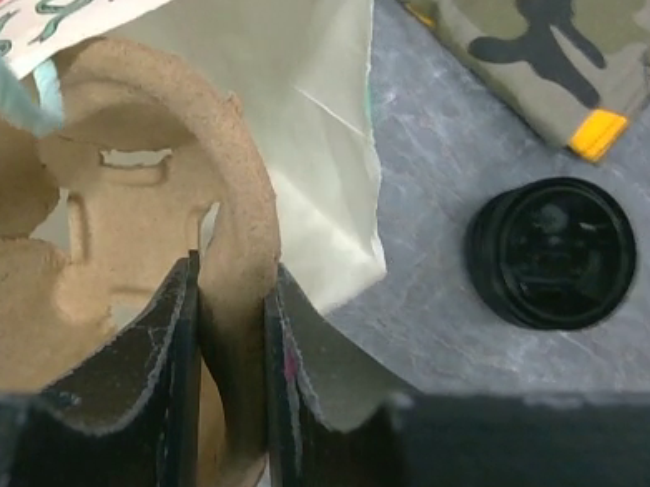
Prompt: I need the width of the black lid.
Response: 3.8 inches.

